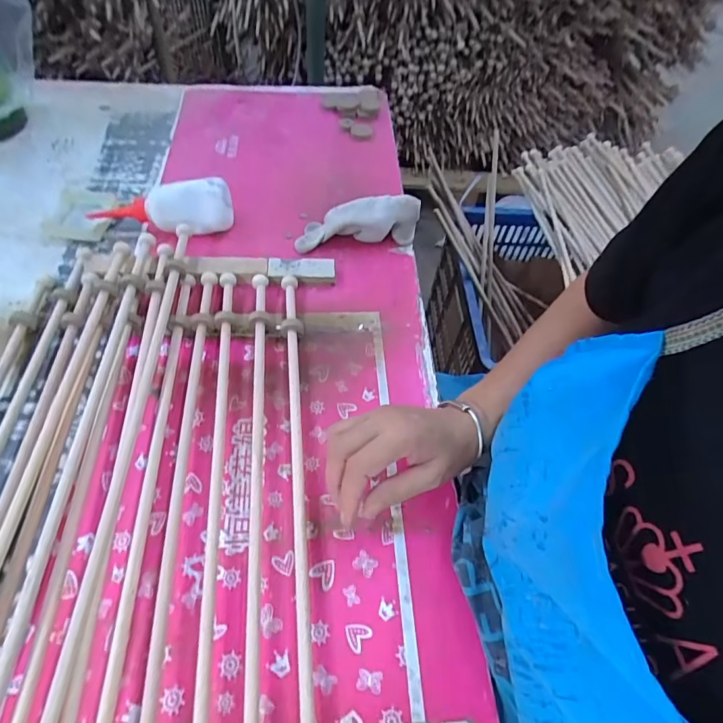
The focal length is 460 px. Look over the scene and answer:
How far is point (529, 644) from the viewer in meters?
0.238

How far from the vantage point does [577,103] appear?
1423 mm

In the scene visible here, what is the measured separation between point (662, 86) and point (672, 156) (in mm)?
527

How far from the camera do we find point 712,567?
0.184 meters

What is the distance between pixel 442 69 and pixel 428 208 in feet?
1.307

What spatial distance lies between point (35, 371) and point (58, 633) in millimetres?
258

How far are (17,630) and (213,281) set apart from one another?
0.363m

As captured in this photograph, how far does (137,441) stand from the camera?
1.430 ft

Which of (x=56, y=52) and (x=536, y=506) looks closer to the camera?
(x=536, y=506)

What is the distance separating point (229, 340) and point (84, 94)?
0.587 metres

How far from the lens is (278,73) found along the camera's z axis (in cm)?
145.9

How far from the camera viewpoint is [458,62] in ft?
4.332

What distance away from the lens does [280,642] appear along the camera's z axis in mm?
353

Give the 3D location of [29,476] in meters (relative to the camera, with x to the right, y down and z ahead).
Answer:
(-0.301, 0.104, 0.414)

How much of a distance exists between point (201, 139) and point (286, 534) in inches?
24.07

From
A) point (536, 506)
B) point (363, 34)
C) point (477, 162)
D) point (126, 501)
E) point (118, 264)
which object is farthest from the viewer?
point (477, 162)

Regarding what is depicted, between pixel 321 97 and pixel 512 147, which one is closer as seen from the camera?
pixel 321 97

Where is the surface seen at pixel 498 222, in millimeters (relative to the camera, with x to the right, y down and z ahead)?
(317, -323, 1058)

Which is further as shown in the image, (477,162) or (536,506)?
(477,162)

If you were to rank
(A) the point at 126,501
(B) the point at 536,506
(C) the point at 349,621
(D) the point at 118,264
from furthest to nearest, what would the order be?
(D) the point at 118,264 → (A) the point at 126,501 → (C) the point at 349,621 → (B) the point at 536,506

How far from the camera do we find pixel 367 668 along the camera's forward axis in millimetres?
346

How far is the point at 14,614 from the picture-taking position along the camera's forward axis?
0.350 metres

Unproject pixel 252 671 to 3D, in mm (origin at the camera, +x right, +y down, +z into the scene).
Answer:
(-81, 231, 341)
